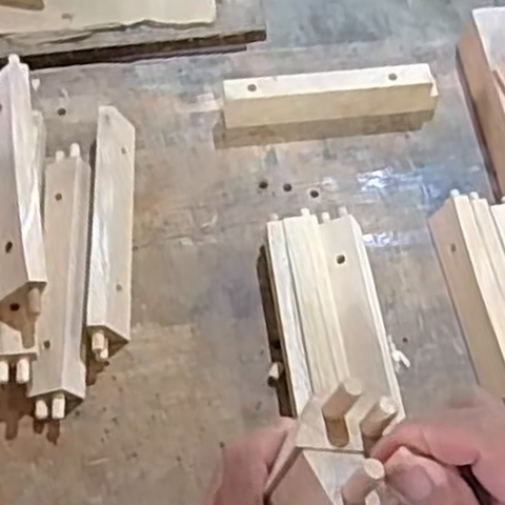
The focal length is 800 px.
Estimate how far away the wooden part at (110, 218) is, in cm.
79.5
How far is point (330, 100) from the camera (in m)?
0.855
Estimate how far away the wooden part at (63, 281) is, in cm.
76.7
